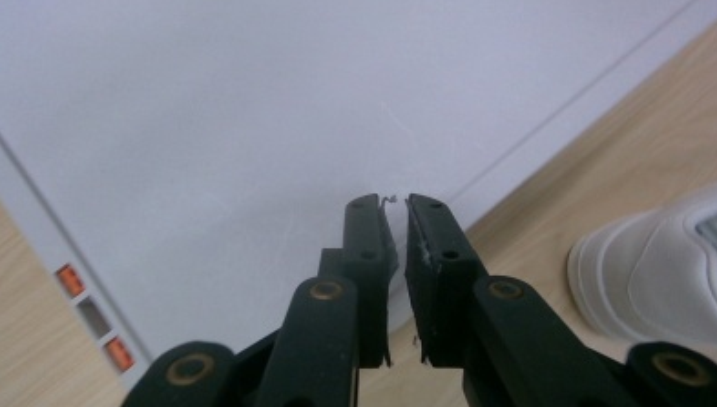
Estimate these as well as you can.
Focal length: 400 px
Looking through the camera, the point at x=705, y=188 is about 302 millimeters away.
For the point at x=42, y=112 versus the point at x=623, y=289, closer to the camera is the point at x=42, y=112.
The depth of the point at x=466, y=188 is 127 millimeters.
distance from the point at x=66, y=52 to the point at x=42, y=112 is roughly 22 millimeters
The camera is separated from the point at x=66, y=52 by 132 millimeters.
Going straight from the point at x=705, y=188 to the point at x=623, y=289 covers 145 millimeters.
